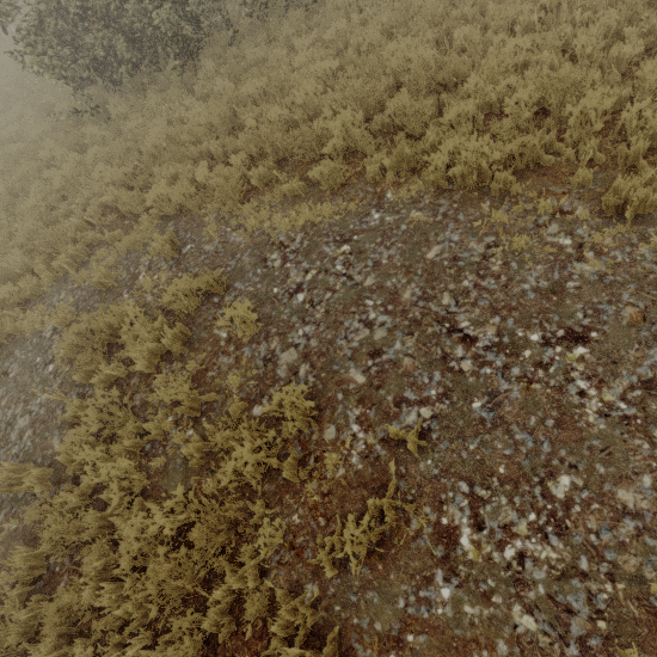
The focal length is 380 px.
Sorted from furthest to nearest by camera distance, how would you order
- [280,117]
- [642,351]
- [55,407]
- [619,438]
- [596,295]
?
1. [280,117]
2. [55,407]
3. [596,295]
4. [642,351]
5. [619,438]

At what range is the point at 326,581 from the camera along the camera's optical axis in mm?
3909

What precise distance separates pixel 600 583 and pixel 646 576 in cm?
36

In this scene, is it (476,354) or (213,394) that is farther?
(213,394)

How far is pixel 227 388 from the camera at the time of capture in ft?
18.2

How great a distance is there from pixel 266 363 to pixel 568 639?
4.26 meters

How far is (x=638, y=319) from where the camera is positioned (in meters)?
3.95

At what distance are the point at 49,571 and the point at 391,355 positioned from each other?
525cm

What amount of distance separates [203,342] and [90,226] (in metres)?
5.49

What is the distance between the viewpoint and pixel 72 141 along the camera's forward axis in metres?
11.0

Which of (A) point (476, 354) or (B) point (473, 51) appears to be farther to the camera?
(B) point (473, 51)

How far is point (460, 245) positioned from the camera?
17.2 ft

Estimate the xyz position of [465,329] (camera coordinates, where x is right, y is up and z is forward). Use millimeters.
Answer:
(1700, -10, 4640)

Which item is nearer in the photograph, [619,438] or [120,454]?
[619,438]

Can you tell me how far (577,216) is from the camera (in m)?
4.79

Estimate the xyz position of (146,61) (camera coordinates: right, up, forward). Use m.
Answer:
(-5.55, 8.18, 11.96)

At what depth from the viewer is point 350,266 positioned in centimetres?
581

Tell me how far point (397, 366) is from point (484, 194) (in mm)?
2964

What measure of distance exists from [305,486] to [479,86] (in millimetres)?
6631

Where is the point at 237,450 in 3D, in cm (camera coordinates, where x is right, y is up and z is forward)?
(-99, -134, 426)

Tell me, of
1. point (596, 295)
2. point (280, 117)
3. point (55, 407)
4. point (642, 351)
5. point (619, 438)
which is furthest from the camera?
point (280, 117)

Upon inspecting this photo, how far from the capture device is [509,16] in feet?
22.1

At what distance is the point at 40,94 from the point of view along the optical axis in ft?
50.9
